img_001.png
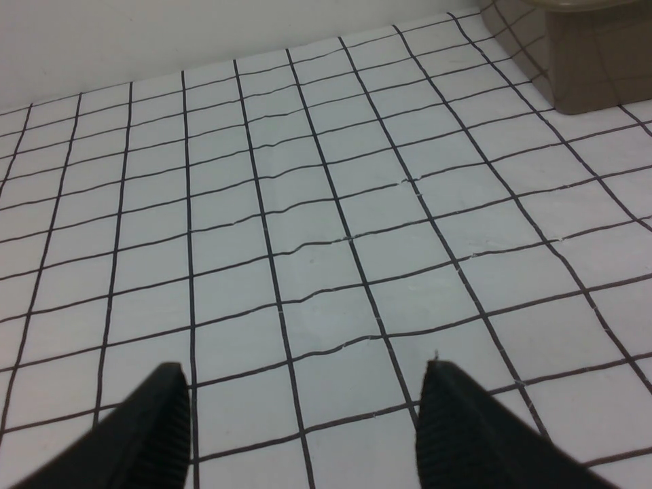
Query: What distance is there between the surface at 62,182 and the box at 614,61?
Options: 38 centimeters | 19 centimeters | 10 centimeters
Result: 38 centimeters
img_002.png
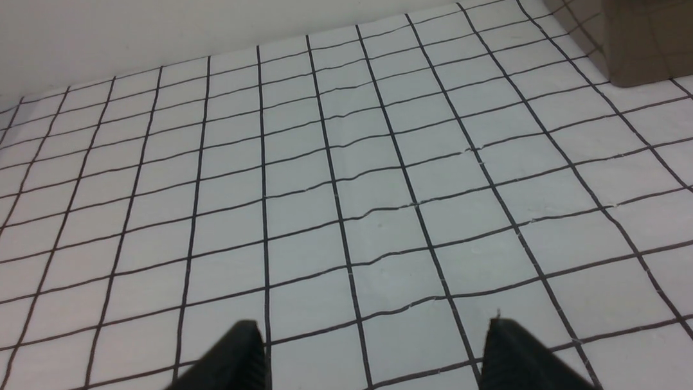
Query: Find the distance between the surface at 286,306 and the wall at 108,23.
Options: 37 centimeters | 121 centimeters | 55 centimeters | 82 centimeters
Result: 37 centimeters
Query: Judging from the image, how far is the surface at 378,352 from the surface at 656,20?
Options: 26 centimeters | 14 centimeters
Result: 26 centimeters
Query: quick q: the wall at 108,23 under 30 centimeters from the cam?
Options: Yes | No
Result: No
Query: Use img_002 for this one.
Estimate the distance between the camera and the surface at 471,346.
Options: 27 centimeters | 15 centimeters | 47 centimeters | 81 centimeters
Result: 27 centimeters
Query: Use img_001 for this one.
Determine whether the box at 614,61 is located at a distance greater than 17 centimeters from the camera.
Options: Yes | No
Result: Yes
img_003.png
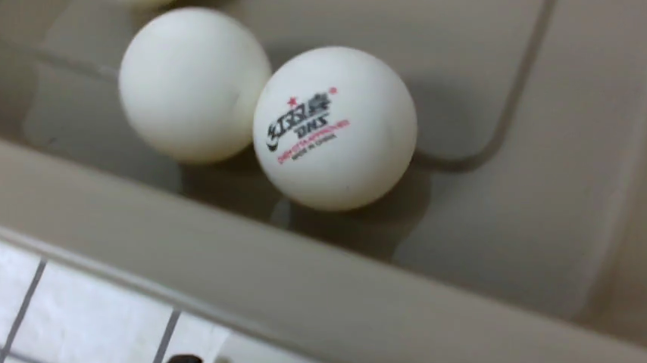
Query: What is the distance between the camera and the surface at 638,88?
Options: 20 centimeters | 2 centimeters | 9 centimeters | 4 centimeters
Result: 20 centimeters
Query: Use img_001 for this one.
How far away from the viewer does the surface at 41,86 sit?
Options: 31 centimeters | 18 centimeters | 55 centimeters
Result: 55 centimeters
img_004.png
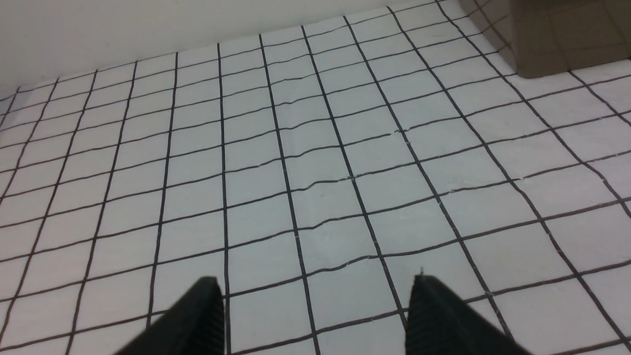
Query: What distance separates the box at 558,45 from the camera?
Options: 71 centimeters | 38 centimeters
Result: 38 centimeters
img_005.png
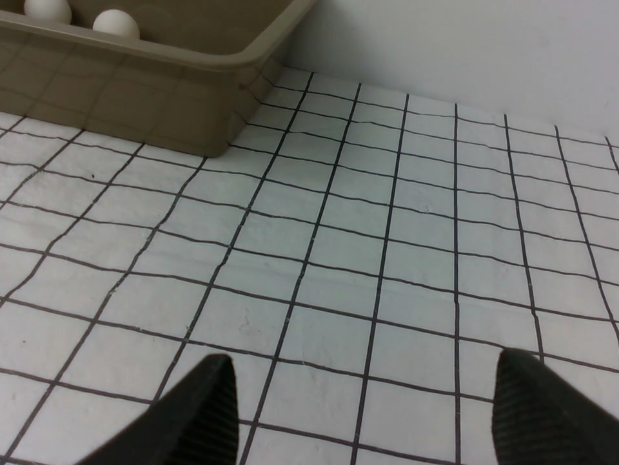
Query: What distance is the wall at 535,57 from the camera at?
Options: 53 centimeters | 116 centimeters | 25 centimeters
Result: 53 centimeters
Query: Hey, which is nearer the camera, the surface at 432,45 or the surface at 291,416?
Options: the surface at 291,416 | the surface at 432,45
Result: the surface at 291,416
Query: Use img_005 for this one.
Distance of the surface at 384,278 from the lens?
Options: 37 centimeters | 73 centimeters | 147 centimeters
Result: 37 centimeters
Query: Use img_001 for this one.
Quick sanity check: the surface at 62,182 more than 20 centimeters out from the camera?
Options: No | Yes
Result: Yes
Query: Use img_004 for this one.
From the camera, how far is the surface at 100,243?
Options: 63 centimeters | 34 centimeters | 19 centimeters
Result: 34 centimeters
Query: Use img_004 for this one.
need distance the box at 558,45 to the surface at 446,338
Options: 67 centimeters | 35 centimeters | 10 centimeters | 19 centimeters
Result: 35 centimeters
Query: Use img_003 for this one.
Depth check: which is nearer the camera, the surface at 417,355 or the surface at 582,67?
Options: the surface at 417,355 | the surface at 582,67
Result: the surface at 417,355
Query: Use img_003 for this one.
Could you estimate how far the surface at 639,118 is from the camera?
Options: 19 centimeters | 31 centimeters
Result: 19 centimeters
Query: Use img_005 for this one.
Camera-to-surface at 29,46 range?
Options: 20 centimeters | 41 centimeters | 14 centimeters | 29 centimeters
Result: 41 centimeters
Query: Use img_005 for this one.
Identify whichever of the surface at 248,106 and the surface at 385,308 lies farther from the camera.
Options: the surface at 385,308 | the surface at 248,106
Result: the surface at 248,106
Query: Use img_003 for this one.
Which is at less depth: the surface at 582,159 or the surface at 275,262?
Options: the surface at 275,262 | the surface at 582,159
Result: the surface at 275,262
